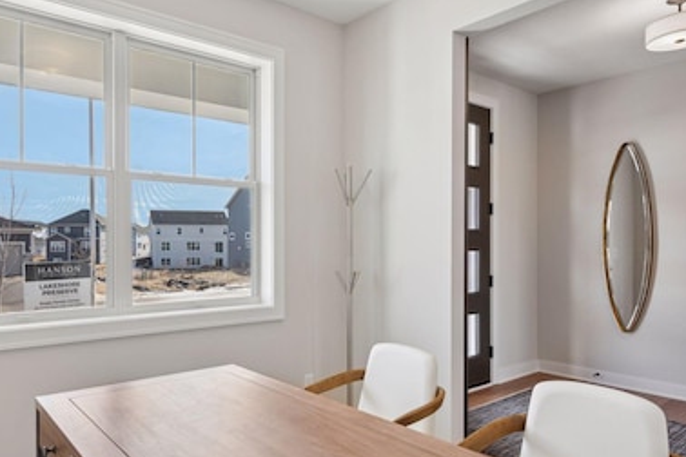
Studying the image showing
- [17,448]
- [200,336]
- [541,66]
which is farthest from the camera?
[541,66]

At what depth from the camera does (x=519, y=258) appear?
532 cm

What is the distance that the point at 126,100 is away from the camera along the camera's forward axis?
2612mm

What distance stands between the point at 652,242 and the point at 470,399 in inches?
81.7

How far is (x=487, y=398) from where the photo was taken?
14.9 feet

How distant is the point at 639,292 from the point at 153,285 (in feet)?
13.9

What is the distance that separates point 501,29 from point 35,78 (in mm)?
3041

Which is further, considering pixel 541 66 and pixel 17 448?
pixel 541 66

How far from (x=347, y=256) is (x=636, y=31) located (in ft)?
8.50

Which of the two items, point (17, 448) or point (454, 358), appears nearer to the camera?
point (17, 448)

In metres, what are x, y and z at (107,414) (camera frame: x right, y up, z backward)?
(-0.72, -0.57, -1.44)

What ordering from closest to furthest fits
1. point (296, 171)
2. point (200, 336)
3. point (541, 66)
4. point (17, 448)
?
point (17, 448), point (200, 336), point (296, 171), point (541, 66)

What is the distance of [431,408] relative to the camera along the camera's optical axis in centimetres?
195

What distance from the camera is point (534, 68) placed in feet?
15.6

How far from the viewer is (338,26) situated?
367cm

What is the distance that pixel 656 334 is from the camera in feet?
15.8

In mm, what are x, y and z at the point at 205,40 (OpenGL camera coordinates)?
(-799, 1073, -2875)

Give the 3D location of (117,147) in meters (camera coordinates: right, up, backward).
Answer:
(-1.20, 0.43, -2.56)

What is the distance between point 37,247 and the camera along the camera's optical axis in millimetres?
2313

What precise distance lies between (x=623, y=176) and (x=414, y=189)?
2736 millimetres

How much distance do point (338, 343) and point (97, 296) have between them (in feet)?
5.45

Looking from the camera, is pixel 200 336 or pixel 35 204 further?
pixel 200 336

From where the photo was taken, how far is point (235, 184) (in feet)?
10.2
